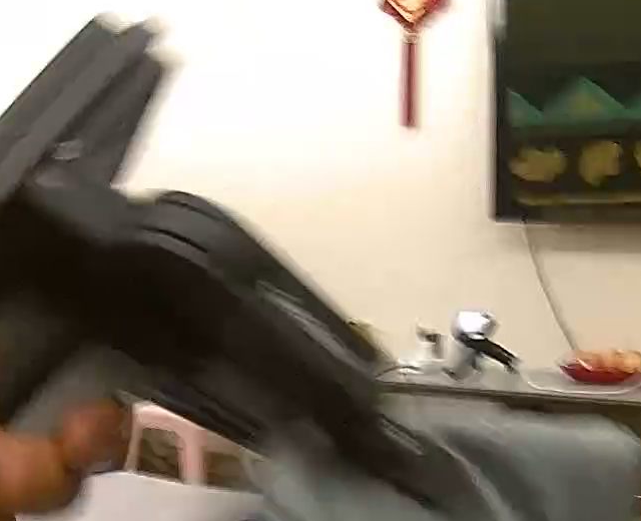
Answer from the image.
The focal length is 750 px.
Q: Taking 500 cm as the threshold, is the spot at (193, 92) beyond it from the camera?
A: No.
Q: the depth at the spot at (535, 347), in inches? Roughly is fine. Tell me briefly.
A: Looking through the camera, the spot at (535, 347) is about 79 in away.
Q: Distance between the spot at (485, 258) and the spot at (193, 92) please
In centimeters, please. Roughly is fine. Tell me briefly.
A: Going straight from the spot at (485, 258) to the spot at (193, 92) covers 127 cm.
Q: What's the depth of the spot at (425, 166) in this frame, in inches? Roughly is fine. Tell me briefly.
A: From the lens, the spot at (425, 166) is about 87 in away.
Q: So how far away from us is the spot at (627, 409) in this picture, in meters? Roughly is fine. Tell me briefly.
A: From the viewpoint of this photo, the spot at (627, 409) is 1.71 m away.
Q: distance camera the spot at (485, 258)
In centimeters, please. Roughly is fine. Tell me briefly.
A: The distance between the lens and the spot at (485, 258) is 210 cm.
